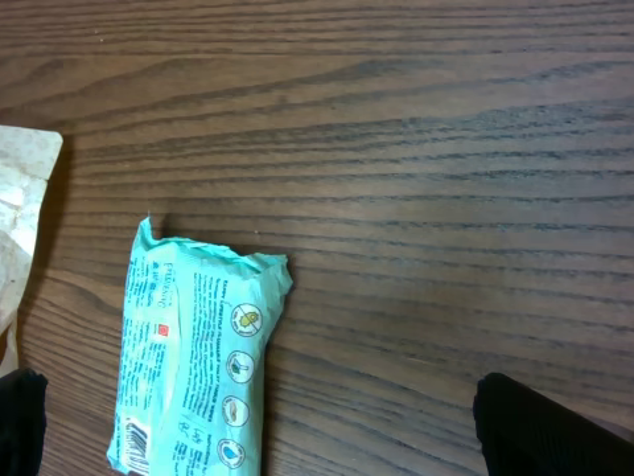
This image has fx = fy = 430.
For a straight-on approach to the barcode seen at (135, 444), shift the end effector 6.2 centimetres left and 9.5 centimetres down.
The sideways correction needed to align the end effector with the green packet seen at (205, 292) is 2.7 centimetres left.
The distance from the camera to the green packet seen at (205, 292) is 17.4 centimetres.
Along the gripper's pointing direction, the barcode seen at (135, 444) lies ahead of the fingertips by 6.4 centimetres.
